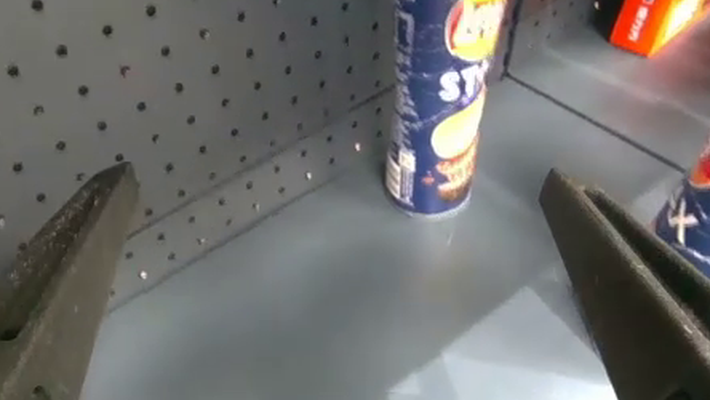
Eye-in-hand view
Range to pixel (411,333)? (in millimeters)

Estimated at 343 millimeters.

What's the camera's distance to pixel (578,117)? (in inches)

Depth: 19.1 inches.

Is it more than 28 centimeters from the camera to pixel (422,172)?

Yes

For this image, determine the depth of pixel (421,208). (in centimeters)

40.2 centimeters or so.

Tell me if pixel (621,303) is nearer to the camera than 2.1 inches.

No

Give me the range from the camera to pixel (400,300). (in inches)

I'd estimate 14.1 inches.

